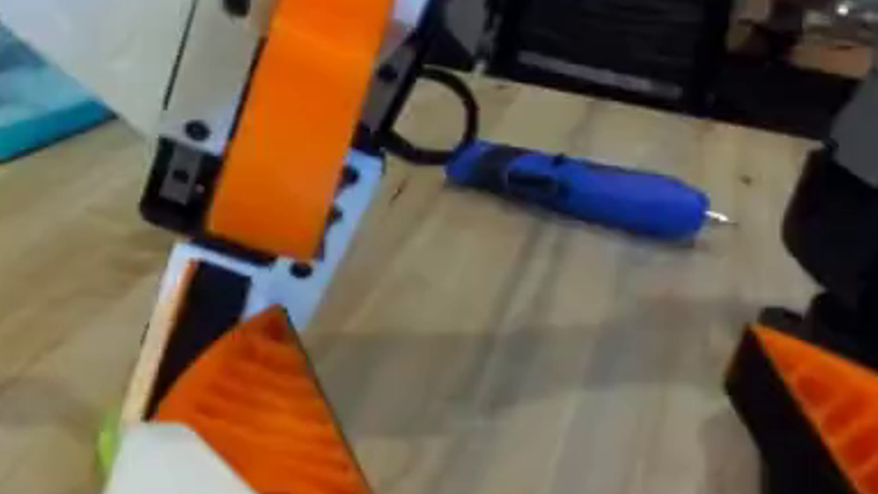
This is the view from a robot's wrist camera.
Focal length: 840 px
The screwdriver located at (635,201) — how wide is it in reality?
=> 0.042 meters
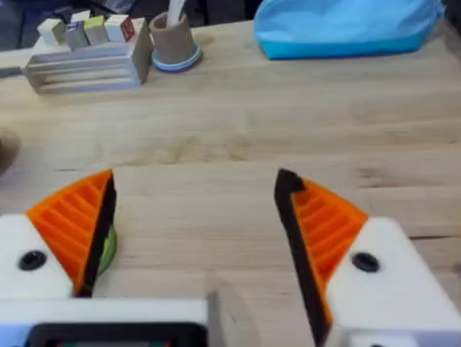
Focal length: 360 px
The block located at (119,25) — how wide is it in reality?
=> 0.041 meters
